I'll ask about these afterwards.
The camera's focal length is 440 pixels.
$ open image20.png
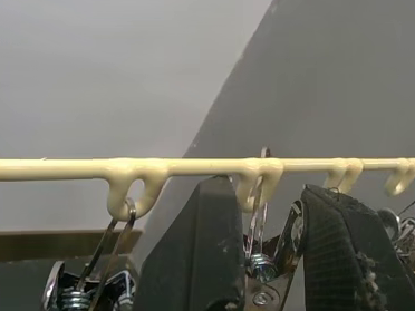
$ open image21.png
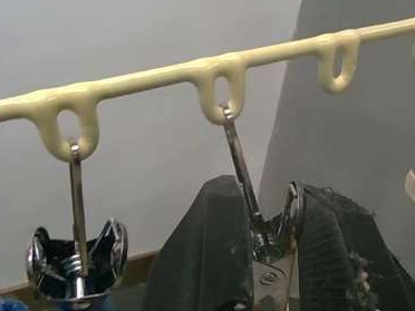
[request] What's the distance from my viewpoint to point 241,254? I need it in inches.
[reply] The range from the camera to point 241,254 is 3 in.
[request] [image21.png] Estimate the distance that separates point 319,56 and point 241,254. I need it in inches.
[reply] The 3D distance between point 319,56 and point 241,254 comes to 3 in.
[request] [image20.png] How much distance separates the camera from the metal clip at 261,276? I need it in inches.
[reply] The range from the camera to the metal clip at 261,276 is 4 in.
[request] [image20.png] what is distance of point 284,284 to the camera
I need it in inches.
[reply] Looking through the camera, point 284,284 is about 4 in away.
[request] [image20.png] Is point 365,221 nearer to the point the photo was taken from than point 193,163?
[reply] Yes.
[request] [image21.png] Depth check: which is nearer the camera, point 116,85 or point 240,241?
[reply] Point 116,85 and point 240,241 differ in depth, and the closer of them is point 240,241.
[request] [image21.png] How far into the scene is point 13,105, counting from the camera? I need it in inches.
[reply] Along the camera's viewing axis, point 13,105 is 4 in out.
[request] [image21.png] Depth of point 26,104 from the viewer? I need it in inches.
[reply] The depth at point 26,104 is 4 in.
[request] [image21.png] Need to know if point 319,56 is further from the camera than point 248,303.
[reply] Yes.
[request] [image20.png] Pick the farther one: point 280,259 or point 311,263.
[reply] In terms of distance to the camera, between point 280,259 and point 311,263 the larger belongs to point 280,259.
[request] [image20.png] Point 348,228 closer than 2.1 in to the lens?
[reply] No.
